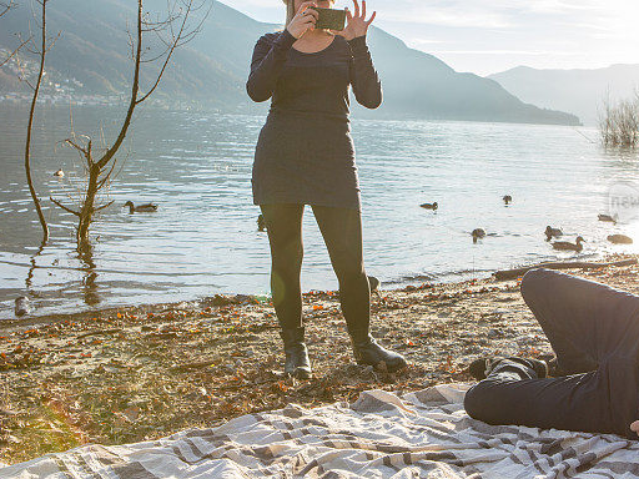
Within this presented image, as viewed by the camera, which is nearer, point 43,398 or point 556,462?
point 556,462

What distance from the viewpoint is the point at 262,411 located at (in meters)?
4.09

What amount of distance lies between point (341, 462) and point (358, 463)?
9 cm

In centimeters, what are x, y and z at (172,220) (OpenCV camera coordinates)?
(-367, -51, 1767)

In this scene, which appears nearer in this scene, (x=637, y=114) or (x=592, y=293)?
(x=592, y=293)

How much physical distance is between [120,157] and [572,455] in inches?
1554

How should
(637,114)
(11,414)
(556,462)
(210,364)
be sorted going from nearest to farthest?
(556,462) < (11,414) < (210,364) < (637,114)

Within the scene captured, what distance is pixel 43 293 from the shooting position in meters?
9.46

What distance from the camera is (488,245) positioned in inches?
564

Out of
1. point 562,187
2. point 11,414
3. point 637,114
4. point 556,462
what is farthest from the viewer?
point 637,114

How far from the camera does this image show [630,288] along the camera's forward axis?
758cm

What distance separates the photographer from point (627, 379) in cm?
293

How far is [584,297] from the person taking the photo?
321 cm

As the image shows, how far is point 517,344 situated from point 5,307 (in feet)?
20.5

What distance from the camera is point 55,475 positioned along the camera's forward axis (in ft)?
9.14

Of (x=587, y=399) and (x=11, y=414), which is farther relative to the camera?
(x=11, y=414)

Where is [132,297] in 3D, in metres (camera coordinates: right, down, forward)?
(-2.40, 0.74, 9.19)

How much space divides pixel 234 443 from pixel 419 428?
0.90m

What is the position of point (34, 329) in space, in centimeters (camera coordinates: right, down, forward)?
(-270, 85, 687)

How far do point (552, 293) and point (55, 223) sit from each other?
1522 centimetres

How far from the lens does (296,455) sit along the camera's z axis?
2.99m

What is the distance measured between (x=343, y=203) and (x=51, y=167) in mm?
31994

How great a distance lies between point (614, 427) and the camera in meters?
3.02
